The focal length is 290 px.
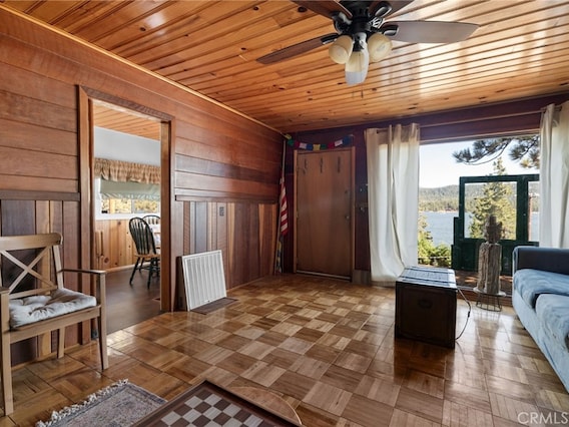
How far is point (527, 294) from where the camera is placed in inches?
89.1

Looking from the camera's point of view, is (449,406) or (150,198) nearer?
(449,406)

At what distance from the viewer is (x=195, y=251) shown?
10.7ft

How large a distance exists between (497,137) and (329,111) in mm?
2085

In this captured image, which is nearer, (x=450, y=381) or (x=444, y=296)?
(x=450, y=381)

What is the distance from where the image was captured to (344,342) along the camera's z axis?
7.66ft

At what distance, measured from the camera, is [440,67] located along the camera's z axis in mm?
2506

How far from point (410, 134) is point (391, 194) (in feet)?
2.69

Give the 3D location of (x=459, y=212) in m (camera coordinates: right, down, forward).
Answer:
(2.30, -0.01, 3.81)

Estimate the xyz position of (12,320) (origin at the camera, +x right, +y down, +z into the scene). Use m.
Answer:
(-1.48, 0.58, 1.53)

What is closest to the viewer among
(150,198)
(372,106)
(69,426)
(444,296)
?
(69,426)

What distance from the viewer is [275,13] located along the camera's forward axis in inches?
71.3

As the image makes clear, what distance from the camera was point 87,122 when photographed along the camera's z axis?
2213 mm

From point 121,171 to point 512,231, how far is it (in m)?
5.93

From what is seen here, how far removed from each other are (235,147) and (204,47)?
1.65m

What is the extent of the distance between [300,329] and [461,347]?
4.22ft

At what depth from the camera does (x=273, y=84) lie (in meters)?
2.89

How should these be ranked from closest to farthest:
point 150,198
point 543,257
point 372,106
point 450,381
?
1. point 450,381
2. point 543,257
3. point 372,106
4. point 150,198

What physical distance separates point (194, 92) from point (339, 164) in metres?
2.31

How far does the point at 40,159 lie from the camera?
1.98m

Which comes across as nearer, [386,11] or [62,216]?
[386,11]

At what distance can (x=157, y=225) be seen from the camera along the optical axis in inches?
215

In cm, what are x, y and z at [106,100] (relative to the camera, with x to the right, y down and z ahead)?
(-146, -93, 233)
